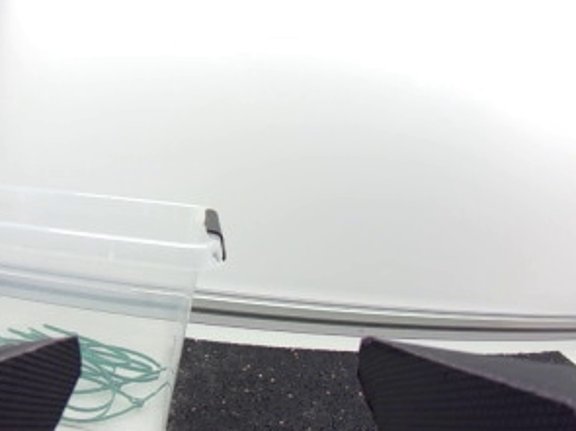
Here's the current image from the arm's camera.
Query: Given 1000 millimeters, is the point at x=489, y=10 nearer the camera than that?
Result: Yes.
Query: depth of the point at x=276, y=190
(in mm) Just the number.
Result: 623
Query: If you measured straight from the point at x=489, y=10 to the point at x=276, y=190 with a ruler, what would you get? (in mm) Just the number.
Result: 475
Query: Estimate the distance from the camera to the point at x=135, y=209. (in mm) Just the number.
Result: 431
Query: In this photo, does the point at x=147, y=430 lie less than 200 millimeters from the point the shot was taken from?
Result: No.
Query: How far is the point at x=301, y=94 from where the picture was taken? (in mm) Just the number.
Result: 606
